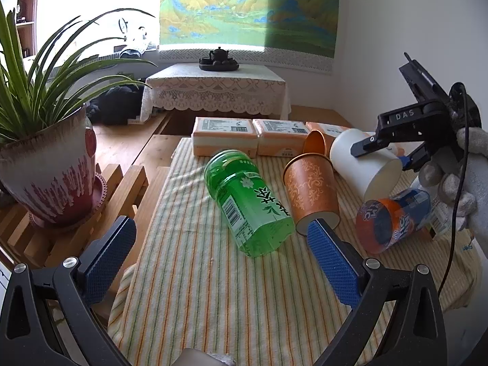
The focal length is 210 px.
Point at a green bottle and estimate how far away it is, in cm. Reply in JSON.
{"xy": [259, 222], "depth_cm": 17.4}
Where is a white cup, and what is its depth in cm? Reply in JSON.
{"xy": [373, 175], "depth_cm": 19.6}
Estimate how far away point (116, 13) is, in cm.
176.7
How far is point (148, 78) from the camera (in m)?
0.969
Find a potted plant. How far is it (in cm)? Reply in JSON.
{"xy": [44, 147], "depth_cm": 15.7}
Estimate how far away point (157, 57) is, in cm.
153.9
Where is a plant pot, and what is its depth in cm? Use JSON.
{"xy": [46, 170], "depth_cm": 16.4}
